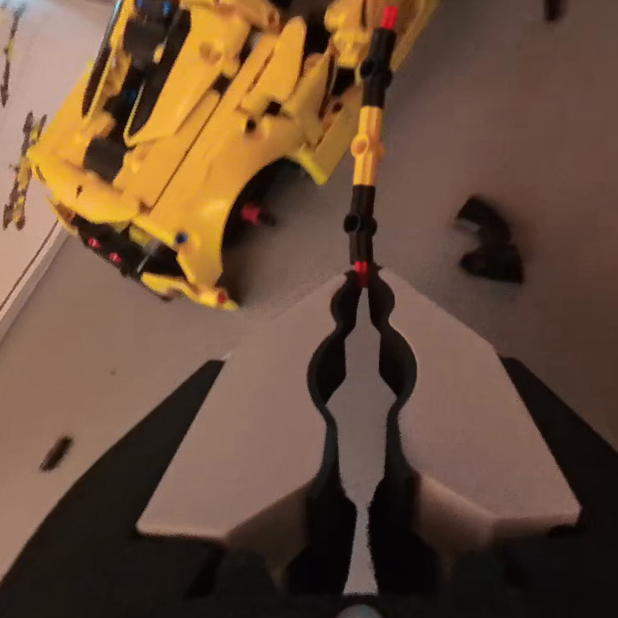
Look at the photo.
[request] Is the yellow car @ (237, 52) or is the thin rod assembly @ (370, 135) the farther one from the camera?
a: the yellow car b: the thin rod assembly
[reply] a
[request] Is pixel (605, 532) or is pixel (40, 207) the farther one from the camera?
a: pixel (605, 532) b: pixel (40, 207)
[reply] b
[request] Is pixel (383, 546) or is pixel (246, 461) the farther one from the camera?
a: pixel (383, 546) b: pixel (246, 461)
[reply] a
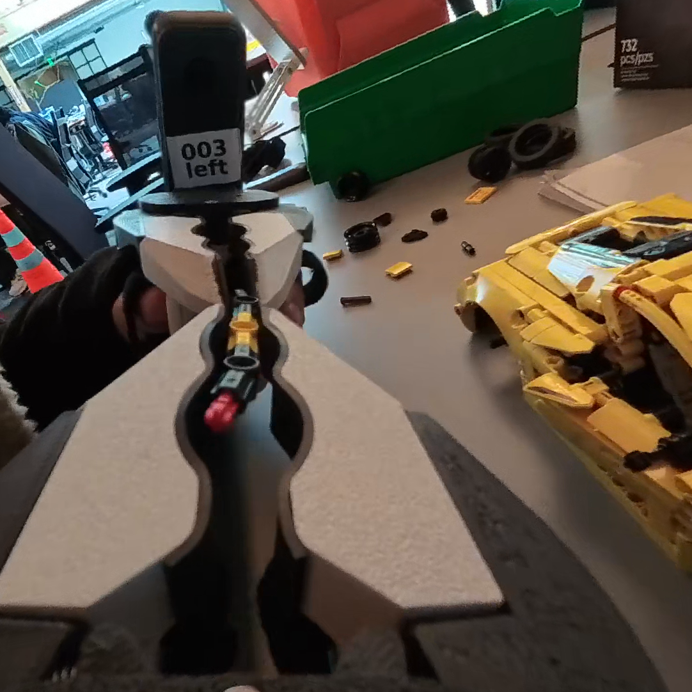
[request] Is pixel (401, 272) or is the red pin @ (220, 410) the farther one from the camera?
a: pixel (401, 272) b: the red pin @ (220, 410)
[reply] a
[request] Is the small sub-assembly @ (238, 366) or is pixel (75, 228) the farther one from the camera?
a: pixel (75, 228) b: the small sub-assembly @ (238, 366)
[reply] a
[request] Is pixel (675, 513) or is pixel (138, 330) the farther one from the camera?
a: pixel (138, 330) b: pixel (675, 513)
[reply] a
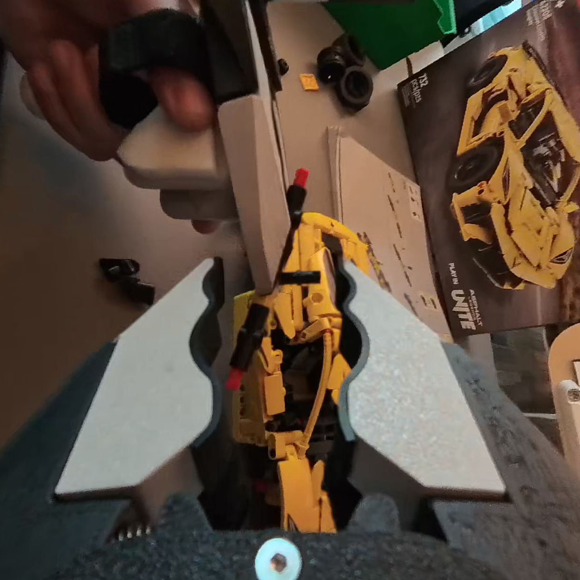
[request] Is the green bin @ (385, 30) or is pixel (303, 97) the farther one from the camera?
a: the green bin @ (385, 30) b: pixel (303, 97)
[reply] a
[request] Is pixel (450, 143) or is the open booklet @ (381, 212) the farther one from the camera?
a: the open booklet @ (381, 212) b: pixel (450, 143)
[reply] b
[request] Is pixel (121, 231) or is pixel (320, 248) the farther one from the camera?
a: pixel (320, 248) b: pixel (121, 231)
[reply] a
